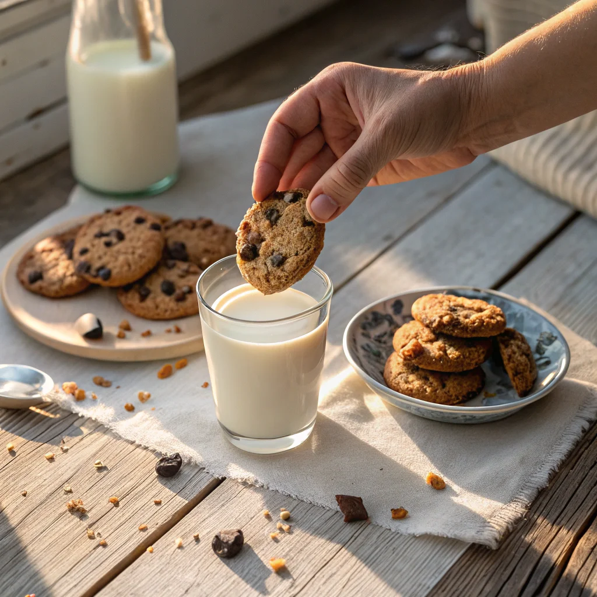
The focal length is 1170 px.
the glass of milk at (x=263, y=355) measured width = 6 centimetres
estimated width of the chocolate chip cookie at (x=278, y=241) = 6 centimetres
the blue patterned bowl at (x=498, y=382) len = 13 centimetres
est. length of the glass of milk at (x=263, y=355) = 11 centimetres
